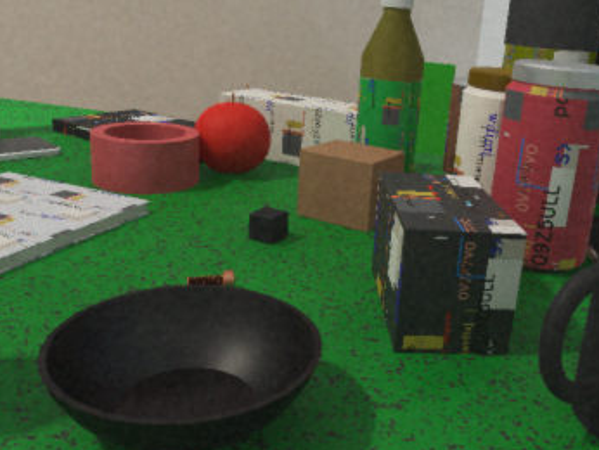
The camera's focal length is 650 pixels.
What distance separates the cube at (269, 225) from the camera? I need it in cm. ~49.9 cm
Tell me the distance from the viewpoint to point (153, 362). I need it in cm. ~32.6 cm
Give me the direct distance from point (407, 319) to the cube at (269, 225). I need it in cm. ~17.8 cm
distance from camera to point (340, 369)? I need it in cm. ~33.9 cm
So how far away from us is point (473, 125) in this picture? I need it in cm. ~52.9 cm
Distance of point (407, 319) from the lens? I need it in cm. ~34.9 cm
Estimate the true distance between point (473, 125) and point (153, 362). I need it in cm. ~33.2 cm
